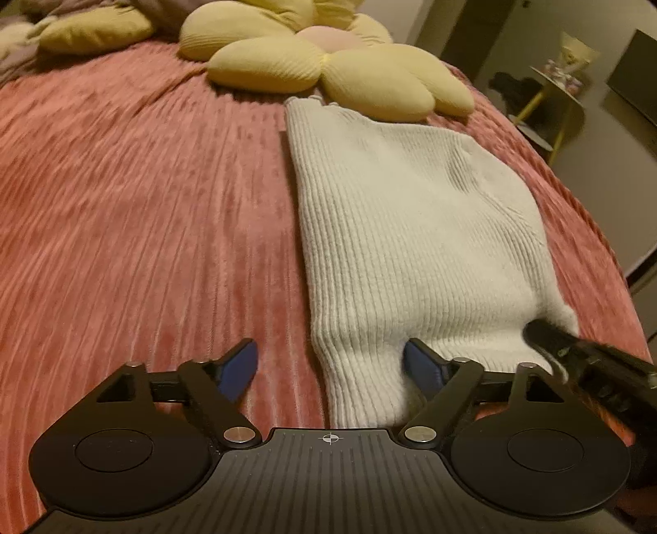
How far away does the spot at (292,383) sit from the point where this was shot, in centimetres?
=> That's 14.5 cm.
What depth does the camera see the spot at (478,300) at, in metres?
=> I'd estimate 0.165 m.
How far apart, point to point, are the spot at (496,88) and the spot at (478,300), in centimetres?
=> approx 235.1 cm
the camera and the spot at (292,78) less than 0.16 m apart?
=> nope
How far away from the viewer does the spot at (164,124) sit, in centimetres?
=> Around 25.9 cm.
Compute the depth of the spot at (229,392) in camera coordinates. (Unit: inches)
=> Approximately 4.1 in.
